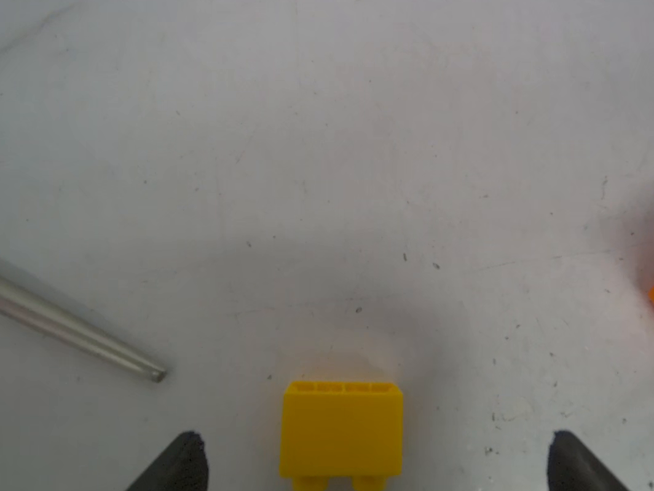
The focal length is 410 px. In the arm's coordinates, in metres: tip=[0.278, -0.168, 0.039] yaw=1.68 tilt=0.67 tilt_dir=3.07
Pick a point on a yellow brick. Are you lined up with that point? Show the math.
Yellow brick: pixel (340, 433)
Where the gripper would land if lowered straight down: (369, 437)
Error right in the picture ≈ -0.007 m
Error up in the picture ≈ 0.001 m
Picture right, in the arm's axes = (cos(yaw), sin(yaw)) = (cos(1.68), sin(1.68)) = (-0.109, 0.994)
Picture up, in the arm's axes = (-sin(yaw), cos(yaw)) = (-0.994, -0.109)
Move = error right × picture right + error up × picture up = -0.007 × (-0.109, 0.994) + 0.001 × (-0.994, -0.109) = (0.000, -0.007) m
Target = tip + move = (0.278, -0.168) + (0.000, -0.007) = (0.278, -0.175) m
Length of the move = √(0.000² + (-0.007)²) = 0.007 m
Lined up (within 0.02 m)? 0.007 < 0.02, so yes
